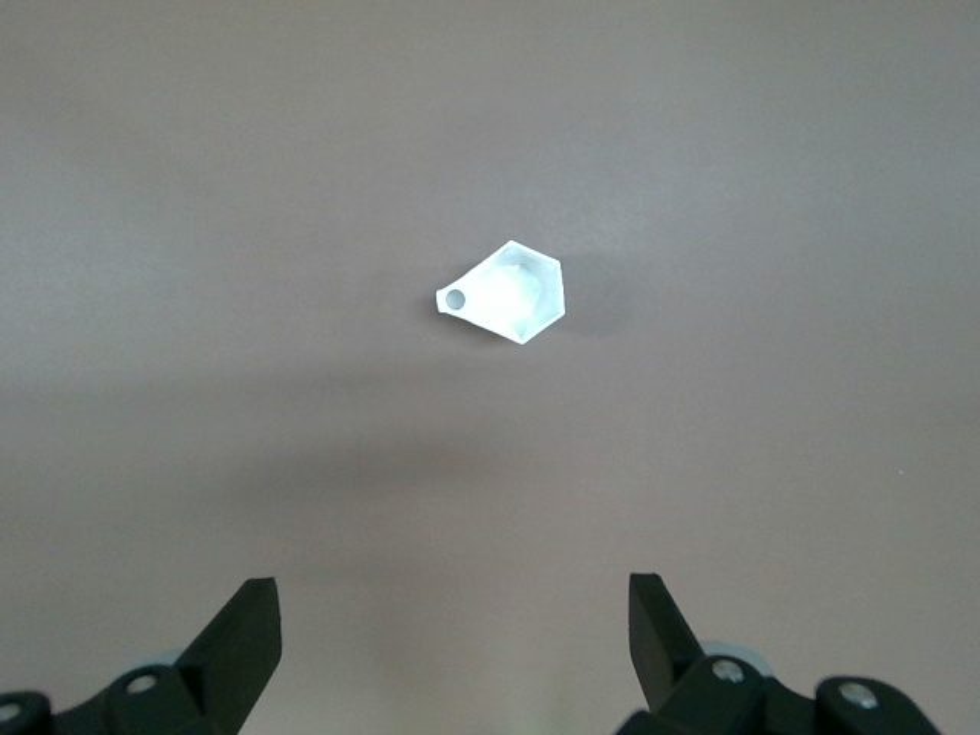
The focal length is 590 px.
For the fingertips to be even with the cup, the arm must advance 43 cm.
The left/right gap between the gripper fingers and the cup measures 3 cm to the right.
